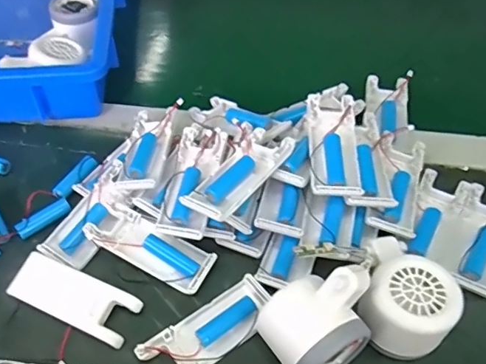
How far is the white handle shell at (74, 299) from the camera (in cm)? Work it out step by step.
Edges: (10, 283), (124, 341)
Actual size ≈ 9.9 cm
Apparent size = √((124 - 10)² + (341 - 283)²) = 128 px
Focal length ≈ 490 px
Depth = focal length · actual size / apparent size = 490 · 9.9 / 128 = 37.9 cm
